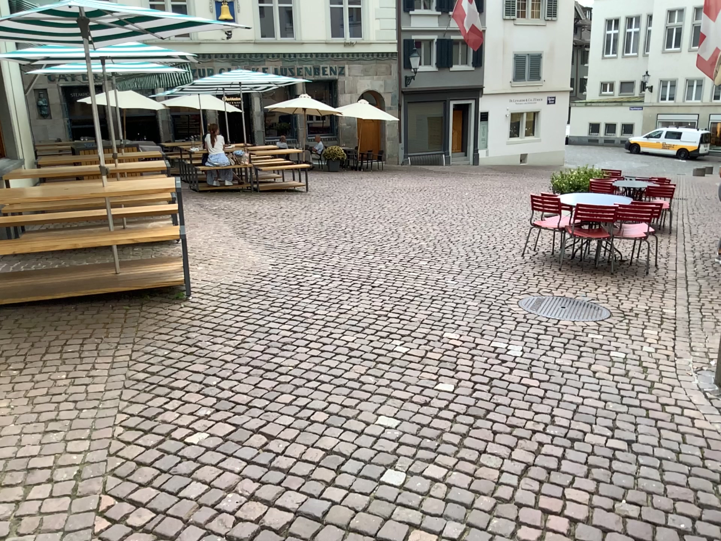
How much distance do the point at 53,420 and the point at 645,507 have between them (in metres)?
2.70

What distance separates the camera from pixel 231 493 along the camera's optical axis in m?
2.37

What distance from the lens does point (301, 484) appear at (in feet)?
7.97

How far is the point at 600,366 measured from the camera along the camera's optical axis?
3.77 m

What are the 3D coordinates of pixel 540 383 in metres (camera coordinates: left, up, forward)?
(-1.08, -0.65, 3.47)

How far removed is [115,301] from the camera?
478cm

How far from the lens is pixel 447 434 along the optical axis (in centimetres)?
284

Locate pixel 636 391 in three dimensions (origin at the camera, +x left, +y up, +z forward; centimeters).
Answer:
(-160, -69, 340)

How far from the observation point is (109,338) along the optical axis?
403 cm

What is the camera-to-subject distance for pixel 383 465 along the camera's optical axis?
2.57 meters

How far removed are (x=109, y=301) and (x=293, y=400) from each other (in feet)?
7.73

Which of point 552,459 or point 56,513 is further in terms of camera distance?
point 552,459

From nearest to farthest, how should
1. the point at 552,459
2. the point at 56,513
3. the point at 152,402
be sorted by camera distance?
the point at 56,513, the point at 552,459, the point at 152,402

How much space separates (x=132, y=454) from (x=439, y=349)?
6.67 ft

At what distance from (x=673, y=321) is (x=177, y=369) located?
3736 millimetres

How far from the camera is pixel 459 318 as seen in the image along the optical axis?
458 centimetres

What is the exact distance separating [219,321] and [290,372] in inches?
40.8

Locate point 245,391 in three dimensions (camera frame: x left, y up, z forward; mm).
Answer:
(595, -657, 3250)

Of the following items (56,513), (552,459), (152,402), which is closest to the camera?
(56,513)

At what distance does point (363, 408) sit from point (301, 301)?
5.93 ft

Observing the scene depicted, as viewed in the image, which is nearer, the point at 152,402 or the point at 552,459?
the point at 552,459

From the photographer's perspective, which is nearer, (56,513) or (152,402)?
(56,513)

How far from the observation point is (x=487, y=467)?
257 cm
